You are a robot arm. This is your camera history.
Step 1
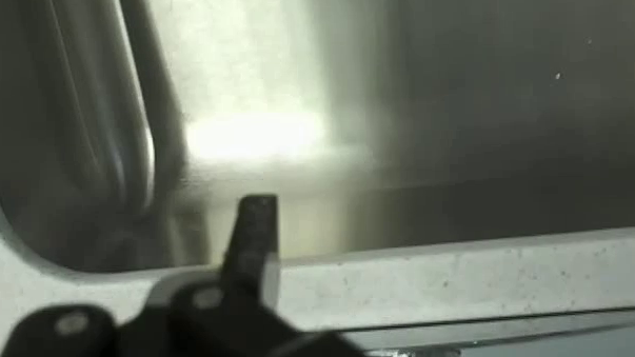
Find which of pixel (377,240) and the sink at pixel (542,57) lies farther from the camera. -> The sink at pixel (542,57).
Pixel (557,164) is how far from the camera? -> About 46.8 centimeters.
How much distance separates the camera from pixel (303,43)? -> About 47.5 centimeters.
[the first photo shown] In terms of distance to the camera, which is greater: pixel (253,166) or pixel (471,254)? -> Pixel (253,166).
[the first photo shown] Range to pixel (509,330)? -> About 35.3 centimeters.
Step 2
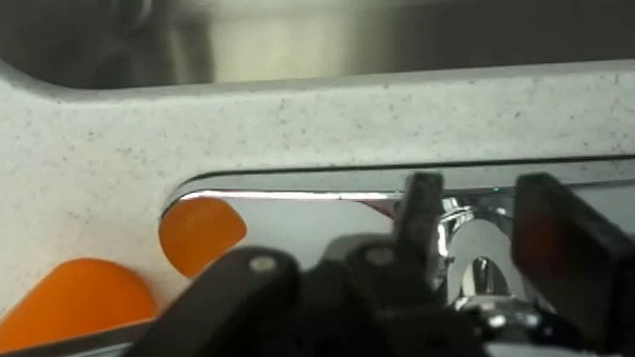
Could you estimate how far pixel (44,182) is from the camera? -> About 31.9 centimeters.
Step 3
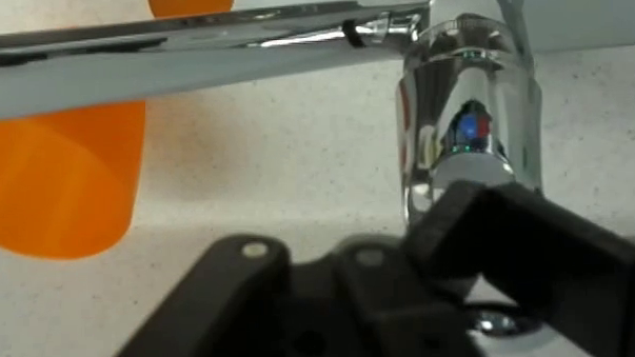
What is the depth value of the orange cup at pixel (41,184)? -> About 31.0 centimeters.
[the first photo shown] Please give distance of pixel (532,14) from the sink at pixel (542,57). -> About 2.7 centimeters.
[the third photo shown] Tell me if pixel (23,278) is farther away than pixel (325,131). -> Yes.
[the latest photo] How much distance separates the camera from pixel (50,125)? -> About 28.3 centimeters.
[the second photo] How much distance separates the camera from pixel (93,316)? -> About 31.2 centimeters.
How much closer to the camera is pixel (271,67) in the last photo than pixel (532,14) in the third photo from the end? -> 21.6 centimeters.
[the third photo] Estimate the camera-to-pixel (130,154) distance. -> About 31.0 centimeters.
